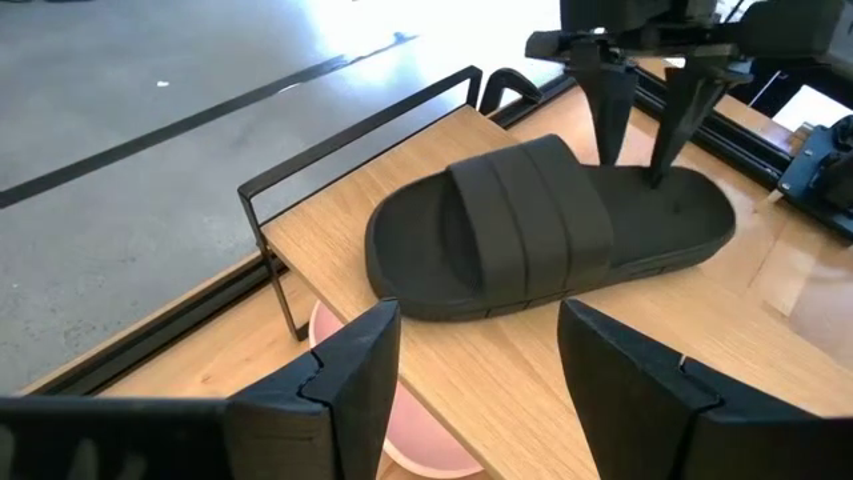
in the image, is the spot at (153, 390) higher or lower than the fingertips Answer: lower
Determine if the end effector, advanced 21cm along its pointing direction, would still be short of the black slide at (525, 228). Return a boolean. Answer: false
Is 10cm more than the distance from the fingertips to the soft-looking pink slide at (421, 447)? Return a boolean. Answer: false
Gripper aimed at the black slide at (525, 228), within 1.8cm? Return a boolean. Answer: false
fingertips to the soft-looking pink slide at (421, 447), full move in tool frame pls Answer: 1.7cm to the left, 19.5cm down, 15.2cm forward
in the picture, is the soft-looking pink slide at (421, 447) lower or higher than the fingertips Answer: lower
